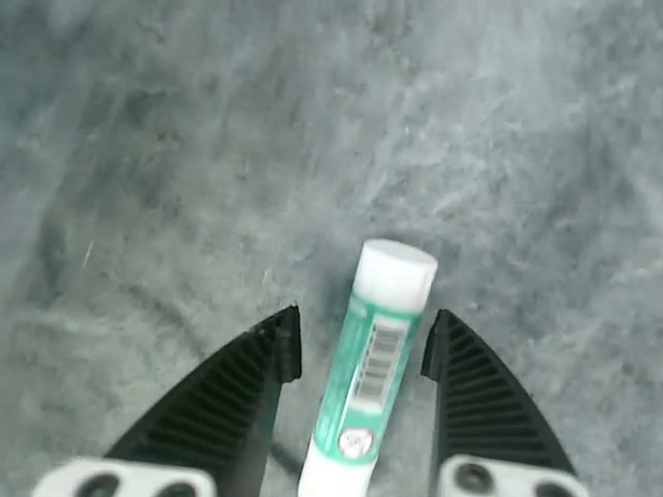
Operator: What's the distance from my viewpoint to the surface at 279,270? Answer in cm. Leave out the unit.
Robot: 13.1
Operator: I want the one farther from the camera, the surface at 593,350 or the surface at 301,82.
Robot: surface at 593,350
Operator: Tell me if the surface at 254,466 is farther away than the glue stick at 375,362. Yes or no?
Robot: no
Operator: Which is the more distant of the surface at 251,402 and the surface at 451,481?
Robot: surface at 251,402
Operator: Tell me how far into the scene the surface at 83,133 sits, measured from the camera. Answer in cm. Leave out the unit.
Robot: 12.0
Operator: Kindly provide the distance between the surface at 251,402 and the glue stick at 375,362. Answer in cm. Leave out the unit.
Robot: 3.9
